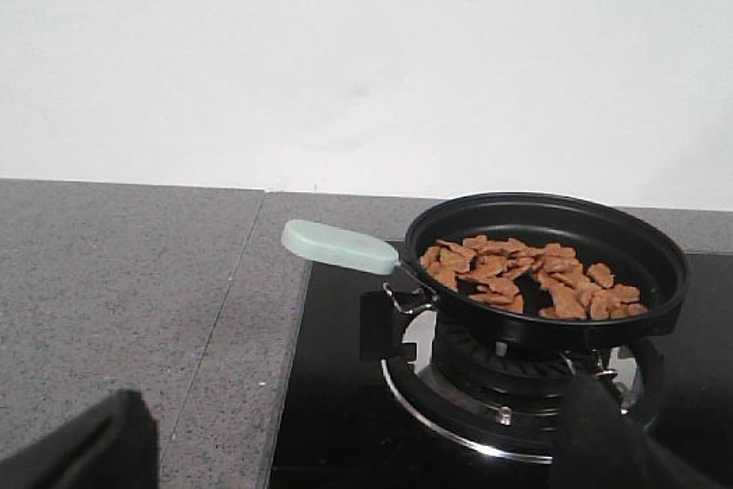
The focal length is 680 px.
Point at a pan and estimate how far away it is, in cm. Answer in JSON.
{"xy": [643, 257], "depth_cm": 44.0}
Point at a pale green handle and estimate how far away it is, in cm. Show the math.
Position in the image: (321, 243)
Endpoints: (283, 234), (398, 260)
Apparent size = sqrt((398 - 283)^2 + (260 - 234)^2) = 118 px
Physical size: about 6.3 cm
Depth = focal length * physical size / apparent size = 680 * 6.3 / 118 = 36.3 cm
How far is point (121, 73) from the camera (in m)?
0.629
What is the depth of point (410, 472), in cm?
37.2
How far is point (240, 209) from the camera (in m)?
0.650
